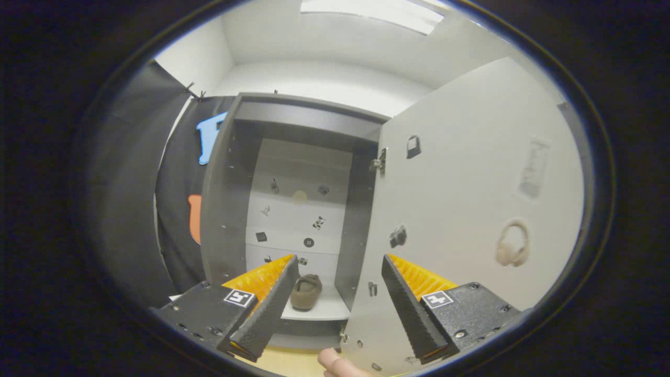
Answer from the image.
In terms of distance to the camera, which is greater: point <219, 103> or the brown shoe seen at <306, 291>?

point <219, 103>

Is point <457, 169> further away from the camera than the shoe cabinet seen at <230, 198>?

no

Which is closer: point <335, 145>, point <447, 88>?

point <447, 88>

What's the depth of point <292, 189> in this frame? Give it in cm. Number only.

59.0

